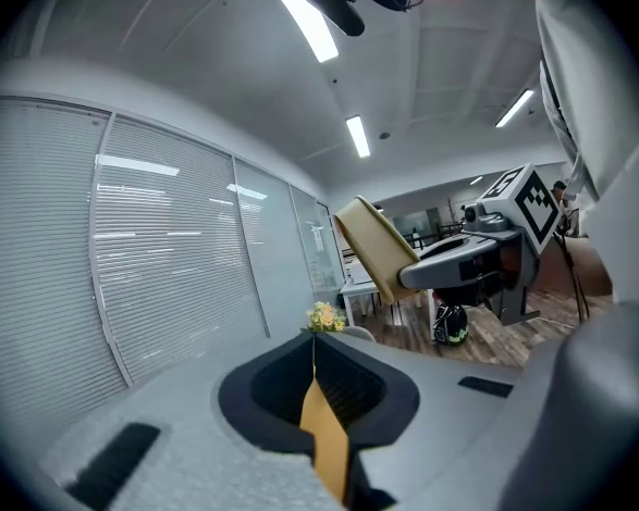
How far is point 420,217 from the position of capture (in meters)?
5.405

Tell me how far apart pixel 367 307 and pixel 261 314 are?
2.184 m

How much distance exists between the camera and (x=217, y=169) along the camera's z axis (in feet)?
3.736

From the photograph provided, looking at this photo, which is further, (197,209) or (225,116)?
(225,116)

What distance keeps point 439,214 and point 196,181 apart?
21.602ft

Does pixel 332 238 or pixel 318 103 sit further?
pixel 332 238

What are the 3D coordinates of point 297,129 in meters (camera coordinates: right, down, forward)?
(-0.346, -2.106, 2.325)

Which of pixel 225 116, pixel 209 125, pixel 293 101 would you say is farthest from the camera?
pixel 293 101

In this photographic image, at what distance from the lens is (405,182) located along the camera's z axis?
137.92 inches

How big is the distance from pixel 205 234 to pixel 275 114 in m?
2.128

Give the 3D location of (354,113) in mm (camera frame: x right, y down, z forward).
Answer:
(598, -2338, 2176)

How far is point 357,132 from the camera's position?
197.1cm

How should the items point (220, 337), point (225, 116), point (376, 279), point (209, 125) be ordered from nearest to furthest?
point (376, 279) < point (220, 337) < point (209, 125) < point (225, 116)

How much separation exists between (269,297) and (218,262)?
60.2cm

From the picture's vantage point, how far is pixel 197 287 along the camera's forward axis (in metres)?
0.863

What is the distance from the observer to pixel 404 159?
132.88 inches

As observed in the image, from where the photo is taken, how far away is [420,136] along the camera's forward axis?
116.70 inches

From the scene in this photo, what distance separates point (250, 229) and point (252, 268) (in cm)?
35.5

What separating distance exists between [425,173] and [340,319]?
14.231ft

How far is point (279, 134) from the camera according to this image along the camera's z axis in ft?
7.188

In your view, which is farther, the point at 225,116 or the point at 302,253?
the point at 302,253

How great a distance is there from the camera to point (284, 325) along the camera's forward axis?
5.213 feet

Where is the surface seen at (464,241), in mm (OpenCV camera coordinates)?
(174, -16, 162)
